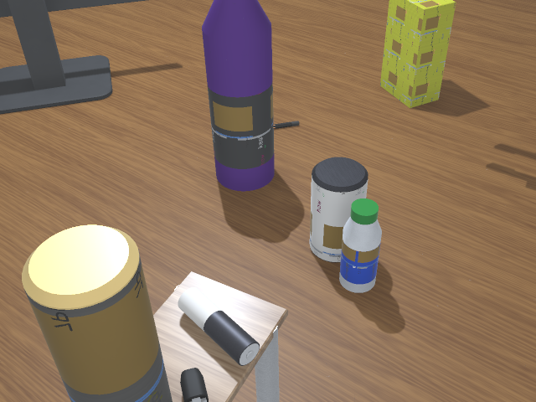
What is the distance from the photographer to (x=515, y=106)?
3.384 ft

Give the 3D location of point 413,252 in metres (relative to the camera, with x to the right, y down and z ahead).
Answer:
(0.186, 0.066, 0.764)

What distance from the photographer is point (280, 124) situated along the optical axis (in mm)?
992

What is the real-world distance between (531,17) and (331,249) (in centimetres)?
90.2

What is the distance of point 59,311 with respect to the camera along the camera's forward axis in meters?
0.258

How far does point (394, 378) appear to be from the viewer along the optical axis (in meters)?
0.622

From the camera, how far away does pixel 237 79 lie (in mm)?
754

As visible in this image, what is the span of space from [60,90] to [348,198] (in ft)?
2.156

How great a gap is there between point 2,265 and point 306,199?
0.412 metres

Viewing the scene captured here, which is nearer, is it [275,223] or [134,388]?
[134,388]

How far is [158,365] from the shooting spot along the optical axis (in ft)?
1.048

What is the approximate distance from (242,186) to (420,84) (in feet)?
1.233

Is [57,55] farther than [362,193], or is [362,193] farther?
[57,55]

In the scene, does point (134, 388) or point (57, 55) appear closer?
point (134, 388)

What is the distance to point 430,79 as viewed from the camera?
101.6cm

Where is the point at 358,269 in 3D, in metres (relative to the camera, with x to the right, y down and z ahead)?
(0.105, 0.079, 0.688)

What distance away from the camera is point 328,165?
70.7 centimetres
